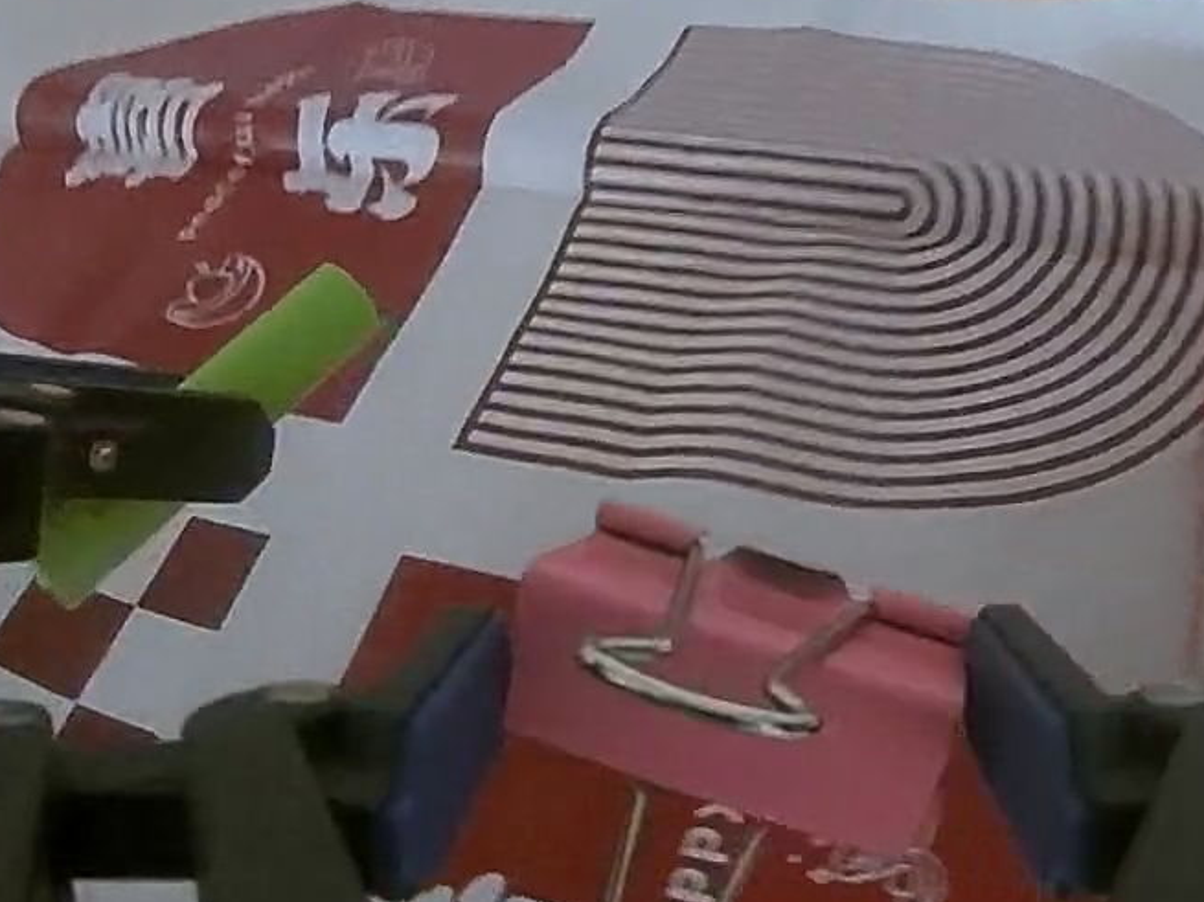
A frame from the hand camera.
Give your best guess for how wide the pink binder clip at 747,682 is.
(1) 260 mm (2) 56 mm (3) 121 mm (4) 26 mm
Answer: 4
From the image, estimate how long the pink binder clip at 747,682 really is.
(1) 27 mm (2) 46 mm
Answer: 2
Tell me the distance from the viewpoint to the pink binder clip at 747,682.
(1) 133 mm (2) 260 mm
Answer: 1
